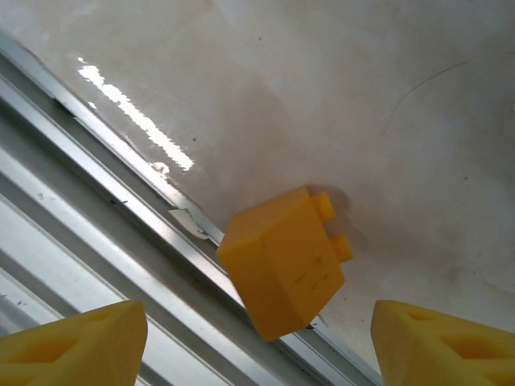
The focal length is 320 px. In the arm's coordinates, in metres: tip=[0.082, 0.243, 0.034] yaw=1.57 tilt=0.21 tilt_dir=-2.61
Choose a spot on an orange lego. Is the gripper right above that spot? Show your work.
Orange lego: at (279, 257)
Where the gripper would land: (259, 315)
Offset right in the image ≈ 0.006 m
Offset up in the image ≈ 0.020 m
Image right, in the arm's axes = (cos(yaw), sin(yaw)) = (cos(1.57), sin(1.57)) = (0.001, 1.000)
Image up, in the arm's axes = (-sin(yaw), cos(yaw)) = (-1.000, 0.001)
Move = offset right · image right + offset up · image up = 0.006 · (0.001, 1.000) + 0.020 · (-1.000, 0.001) = (-0.020, 0.006) m
Target = tip + move = (0.082, 0.243) + (-0.020, 0.006) = (0.062, 0.249) m
Distance to move = √((-0.020)² + 0.006²) = 0.021 m
Lined up (within 0.02 m)? 0.021 ≥ 0.02, so no
